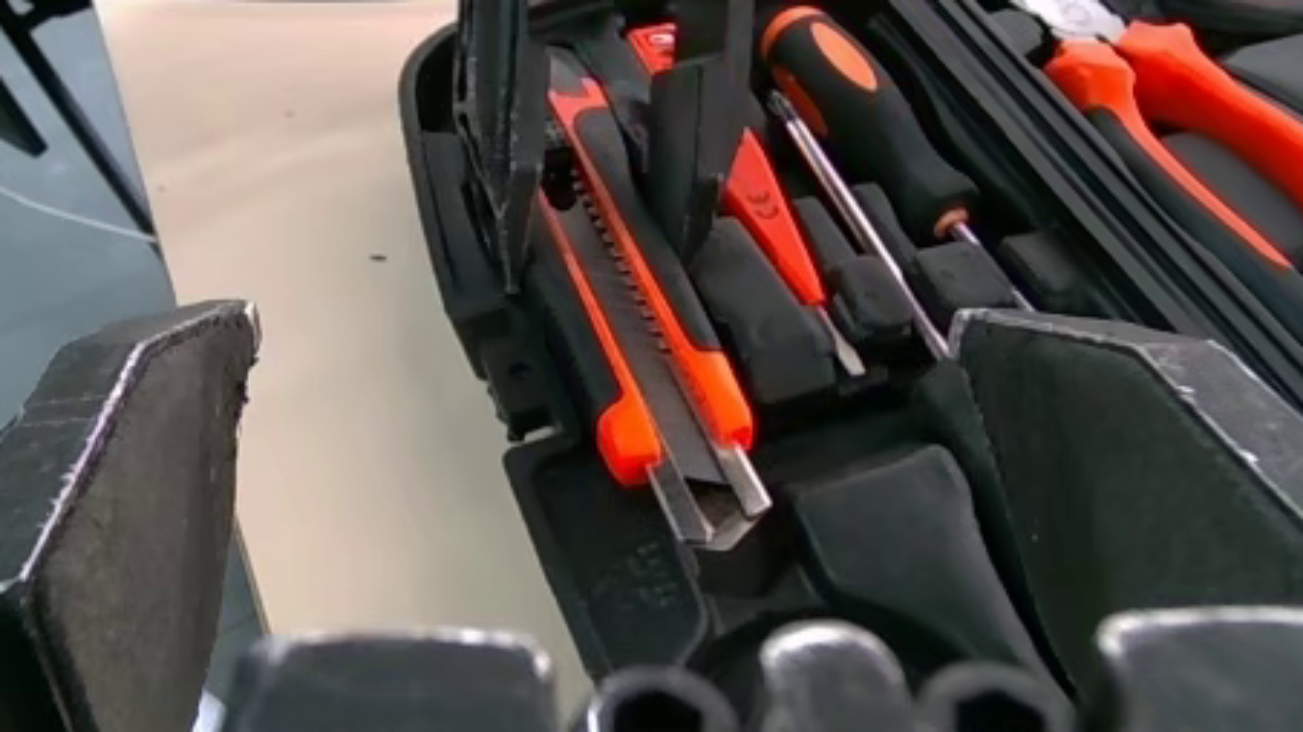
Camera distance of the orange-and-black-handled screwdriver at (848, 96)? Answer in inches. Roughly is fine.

It's about 11 in away.

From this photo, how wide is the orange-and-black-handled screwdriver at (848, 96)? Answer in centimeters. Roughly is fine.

I'd say 2 cm.

